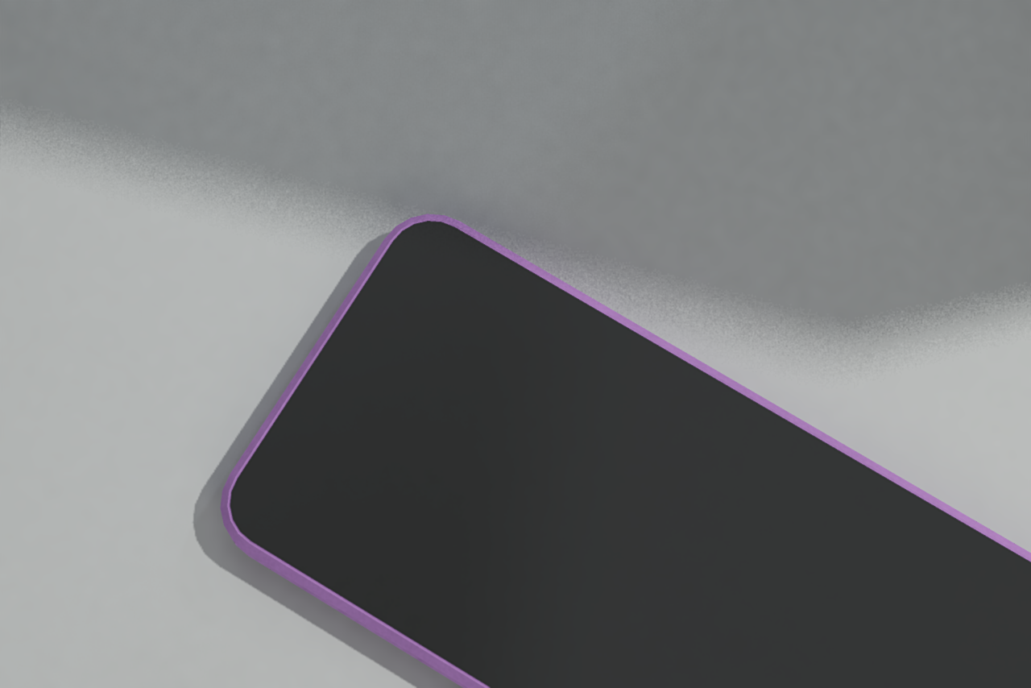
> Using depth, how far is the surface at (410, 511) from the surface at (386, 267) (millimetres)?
48 mm
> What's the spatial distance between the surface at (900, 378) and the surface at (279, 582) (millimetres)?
127 mm
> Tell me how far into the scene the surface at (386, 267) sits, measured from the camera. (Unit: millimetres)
410 mm
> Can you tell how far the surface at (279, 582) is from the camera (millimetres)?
401 mm
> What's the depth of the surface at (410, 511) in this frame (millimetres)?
397 mm
